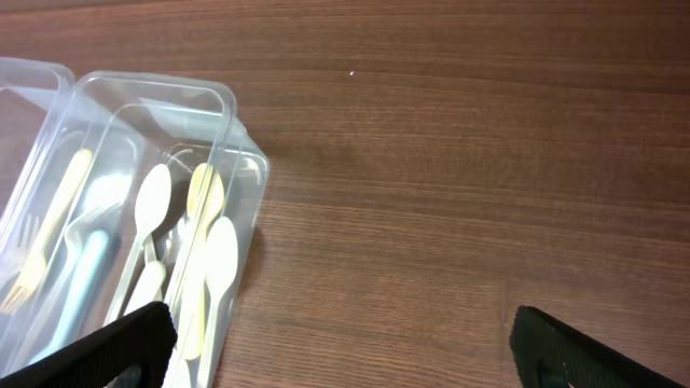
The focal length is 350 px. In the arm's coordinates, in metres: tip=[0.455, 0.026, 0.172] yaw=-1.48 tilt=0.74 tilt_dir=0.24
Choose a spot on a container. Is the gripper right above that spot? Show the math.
Container: pixel (149, 120)
Where the gripper would land: (374, 307)
Offset right in the picture ≈ -0.187 m
Offset up in the picture ≈ 0.151 m
Picture right, in the arm's axes = (cos(yaw), sin(yaw)) = (cos(-1.48), sin(-1.48)) = (0.091, -0.996)
Picture up, in the arm's axes = (-sin(yaw), cos(yaw)) = (0.996, 0.091)
Move = offset right × picture right + offset up × picture up = -0.187 × (0.091, -0.996) + 0.151 × (0.996, 0.091) = (0.133, 0.200) m
Goal = tip + move = (0.455, 0.026) + (0.133, 0.200) = (0.588, 0.226) m
Length of the move = √(0.133² + 0.200²) = 0.240 m
Lined up (within 0.02 m)? 0.240 ≥ 0.02, so no
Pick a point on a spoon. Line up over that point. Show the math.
Spoon: pixel (152, 205)
Where the gripper would land: (374, 307)
Offset right in the picture ≈ -0.190 m
Offset up in the picture ≈ 0.083 m
Picture right, in the arm's axes = (cos(yaw), sin(yaw)) = (cos(-1.48), sin(-1.48)) = (0.091, -0.996)
Picture up, in the arm's axes = (-sin(yaw), cos(yaw)) = (0.996, 0.091)
Move = offset right × picture right + offset up × picture up = -0.190 × (0.091, -0.996) + 0.083 × (0.996, 0.091) = (0.065, 0.197) m
Goal = tip + move = (0.455, 0.026) + (0.065, 0.197) = (0.520, 0.223) m
Length of the move = √(0.065² + 0.197²) = 0.207 m
Lined up before the move (within 0.02 m)? 0.207 ≥ 0.02, so no
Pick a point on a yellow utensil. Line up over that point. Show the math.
Yellow utensil: pixel (32, 273)
Where the gripper would land: (374, 307)
Offset right in the picture ≈ -0.311 m
Offset up in the picture ≈ 0.026 m
Picture right, in the arm's axes = (cos(yaw), sin(yaw)) = (cos(-1.48), sin(-1.48)) = (0.091, -0.996)
Picture up, in the arm's axes = (-sin(yaw), cos(yaw)) = (0.996, 0.091)
Move = offset right × picture right + offset up × picture up = -0.311 × (0.091, -0.996) + 0.026 × (0.996, 0.091) = (-0.002, 0.312) m
Goal = tip + move = (0.455, 0.026) + (-0.002, 0.312) = (0.453, 0.338) m
Length of the move = √((-0.002)² + 0.312²) = 0.312 m
Lined up before the move (within 0.02 m)? 0.312 ≥ 0.02, so no
